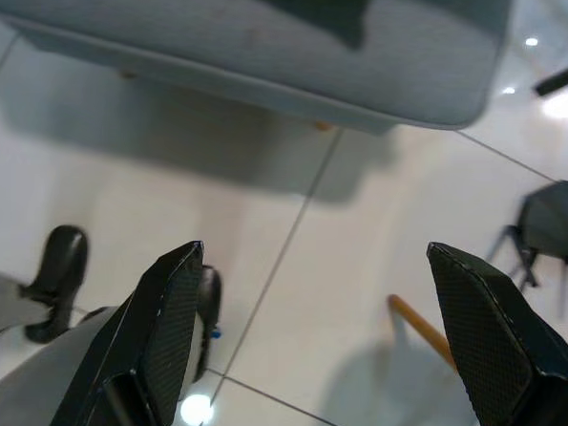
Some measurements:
Input: does the camera sit more than 300 millimetres from point 246,335
Output: Yes
Input: What depth does the camera see point 86,234 at? Tell me briefly.
Output: It's about 631 millimetres away.
Input: nearer the camera? point 115,251 or point 178,350
Tell me briefly.
Output: Point 178,350.
Input: Say which is nearer to the lens: point 367,415 or point 476,24. Tell me briefly.
Output: point 476,24
